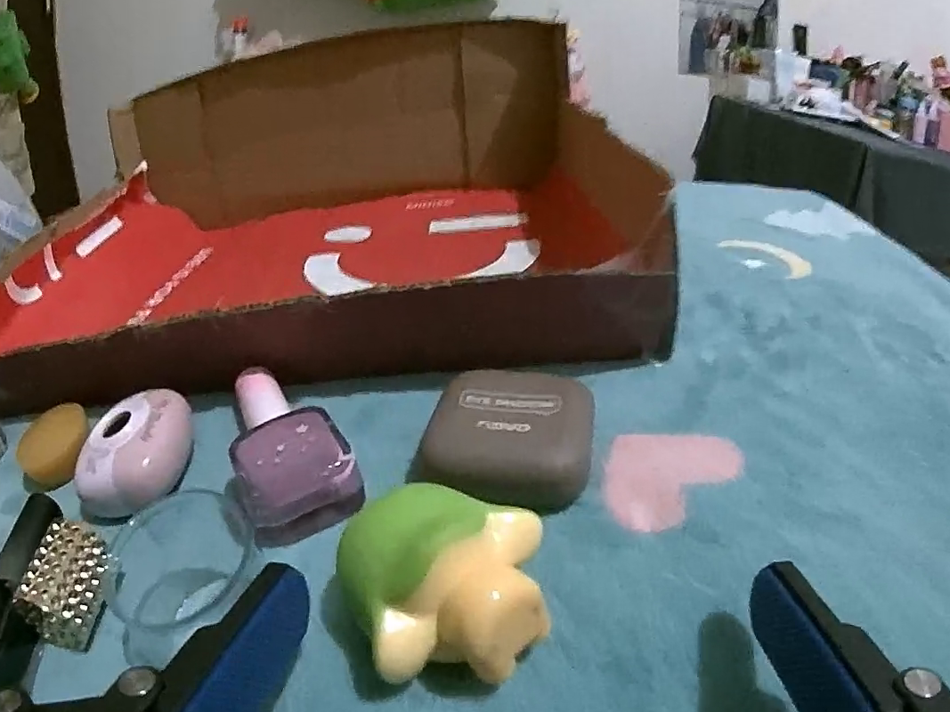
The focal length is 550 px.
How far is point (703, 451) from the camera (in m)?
0.167
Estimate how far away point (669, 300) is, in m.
0.188
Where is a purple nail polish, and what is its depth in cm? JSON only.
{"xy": [291, 467], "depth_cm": 14.0}
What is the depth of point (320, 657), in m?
0.113
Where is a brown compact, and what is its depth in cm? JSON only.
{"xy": [509, 449], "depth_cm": 14.6}
